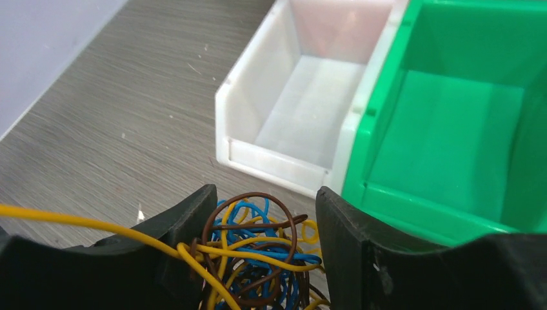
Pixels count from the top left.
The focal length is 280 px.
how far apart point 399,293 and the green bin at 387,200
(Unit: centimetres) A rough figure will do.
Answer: ~15 centimetres
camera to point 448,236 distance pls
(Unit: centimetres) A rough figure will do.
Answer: Approximately 18 centimetres.
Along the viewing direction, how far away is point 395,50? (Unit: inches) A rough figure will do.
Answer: Around 8 inches.
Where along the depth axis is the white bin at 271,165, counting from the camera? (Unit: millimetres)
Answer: Close to 237 millimetres.
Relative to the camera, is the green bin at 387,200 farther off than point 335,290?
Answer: Yep.
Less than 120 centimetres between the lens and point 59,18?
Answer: Yep.
